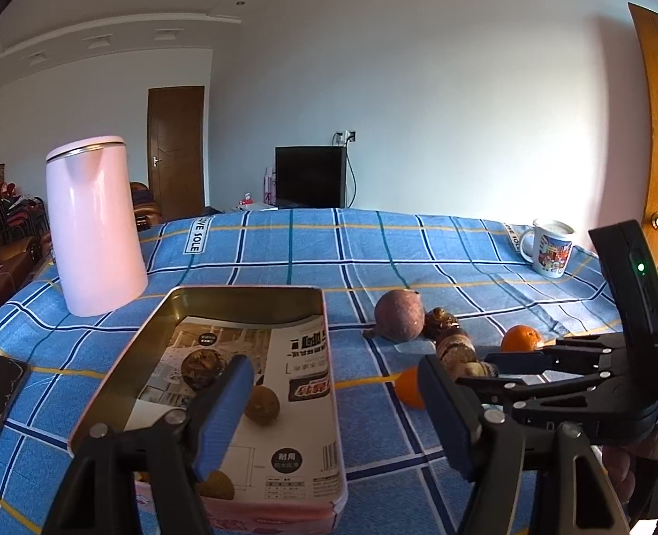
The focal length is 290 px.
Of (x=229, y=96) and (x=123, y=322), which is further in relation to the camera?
(x=229, y=96)

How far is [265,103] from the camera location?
2415 millimetres

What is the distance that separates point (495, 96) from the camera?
0.991 m

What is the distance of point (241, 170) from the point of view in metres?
3.078

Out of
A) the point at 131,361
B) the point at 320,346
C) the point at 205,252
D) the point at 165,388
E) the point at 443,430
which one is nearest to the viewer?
the point at 443,430

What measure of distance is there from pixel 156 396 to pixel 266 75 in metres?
2.961

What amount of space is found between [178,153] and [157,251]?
13.492 ft

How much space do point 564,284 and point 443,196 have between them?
1049 mm

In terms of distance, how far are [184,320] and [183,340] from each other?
2.6 cm

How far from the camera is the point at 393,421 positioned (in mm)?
176

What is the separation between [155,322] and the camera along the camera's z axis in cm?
21.1

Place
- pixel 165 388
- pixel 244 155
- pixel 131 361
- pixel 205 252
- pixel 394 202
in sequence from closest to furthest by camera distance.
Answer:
pixel 131 361 → pixel 165 388 → pixel 205 252 → pixel 394 202 → pixel 244 155

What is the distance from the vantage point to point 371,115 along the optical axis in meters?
1.570

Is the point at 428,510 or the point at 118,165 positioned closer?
the point at 428,510

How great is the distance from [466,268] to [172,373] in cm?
44.5

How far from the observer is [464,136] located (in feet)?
3.885

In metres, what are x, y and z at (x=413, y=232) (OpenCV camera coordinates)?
(0.150, -0.063, 0.492)

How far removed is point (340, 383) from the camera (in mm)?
211

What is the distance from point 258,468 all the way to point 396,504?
8.4cm

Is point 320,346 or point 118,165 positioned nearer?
point 320,346

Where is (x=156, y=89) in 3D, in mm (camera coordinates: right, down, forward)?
(-2476, -2598, 2987)

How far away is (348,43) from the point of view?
4.957ft

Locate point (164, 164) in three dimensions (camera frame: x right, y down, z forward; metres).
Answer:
(-2.410, -1.536, 3.526)
